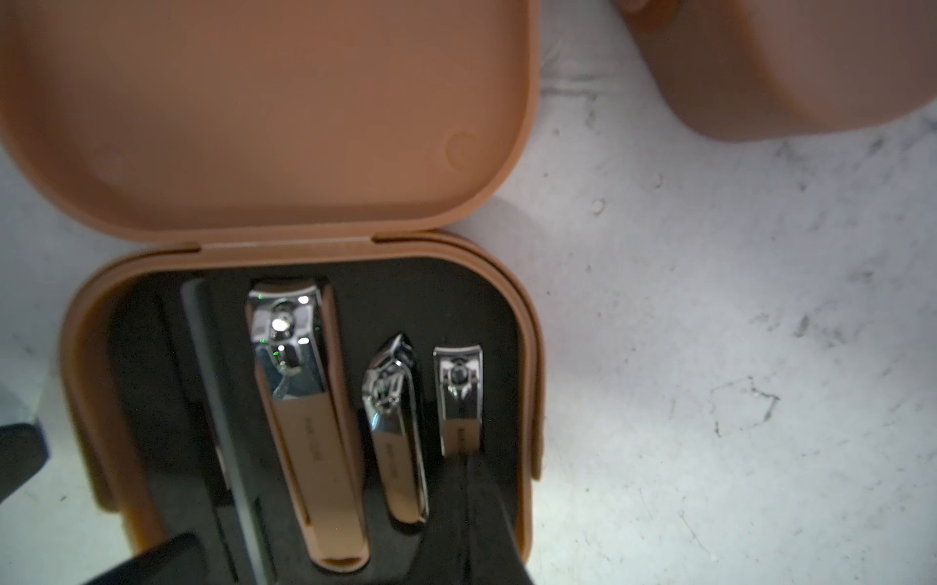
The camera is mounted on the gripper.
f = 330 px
Should someone push the grey file near (218, 394) rightward, as the camera sees it, to bring it within the gripper's reach?
yes

Suppose the robot wants the grey file near (218, 394) to leave its view as fast as possible. Should it rotate the camera right or left?
right

